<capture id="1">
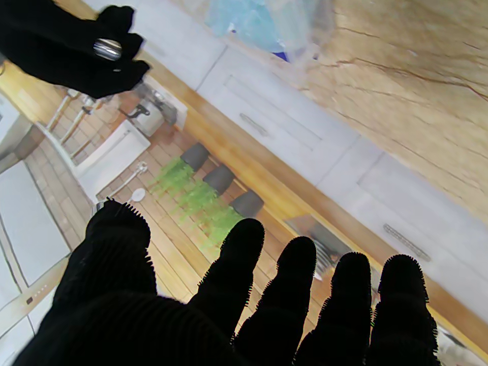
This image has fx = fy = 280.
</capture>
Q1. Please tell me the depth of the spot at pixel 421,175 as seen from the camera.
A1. 16.3 in

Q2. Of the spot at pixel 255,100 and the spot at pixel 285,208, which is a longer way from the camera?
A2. the spot at pixel 255,100

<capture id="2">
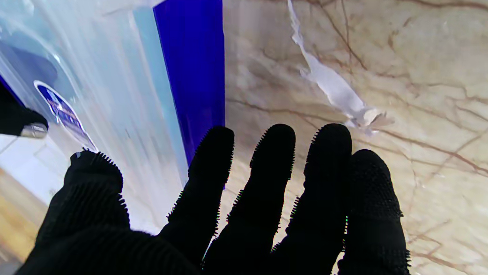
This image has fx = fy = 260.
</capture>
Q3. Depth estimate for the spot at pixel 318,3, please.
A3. 4.2 in

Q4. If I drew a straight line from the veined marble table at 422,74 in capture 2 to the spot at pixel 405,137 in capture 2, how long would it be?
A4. 1.3 in

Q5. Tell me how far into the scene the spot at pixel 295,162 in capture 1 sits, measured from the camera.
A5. 20.3 in

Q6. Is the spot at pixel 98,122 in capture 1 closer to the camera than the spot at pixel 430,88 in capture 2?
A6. no

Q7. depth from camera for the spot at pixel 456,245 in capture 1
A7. 15.6 in

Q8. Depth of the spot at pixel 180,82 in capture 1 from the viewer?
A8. 26.1 in

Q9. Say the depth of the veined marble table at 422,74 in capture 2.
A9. 4.1 in

